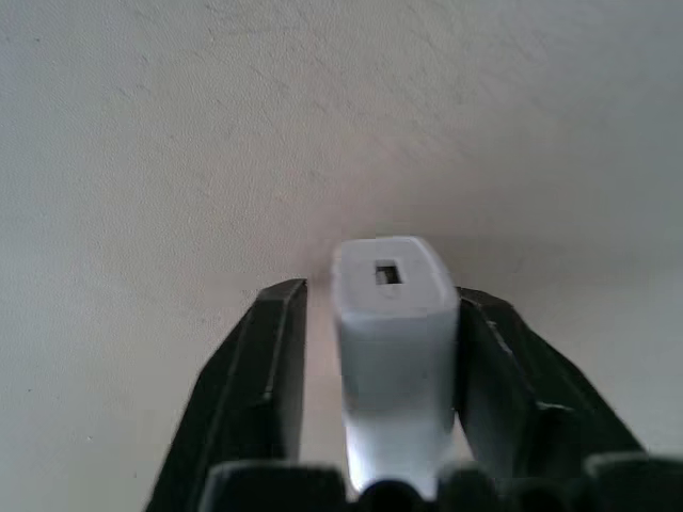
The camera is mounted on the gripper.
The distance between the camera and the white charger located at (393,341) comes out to 7.6 centimetres.
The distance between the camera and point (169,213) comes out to 10.5 centimetres.
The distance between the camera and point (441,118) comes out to 9.2 centimetres.
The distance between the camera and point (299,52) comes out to 8.9 centimetres.
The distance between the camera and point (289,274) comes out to 11.2 centimetres.
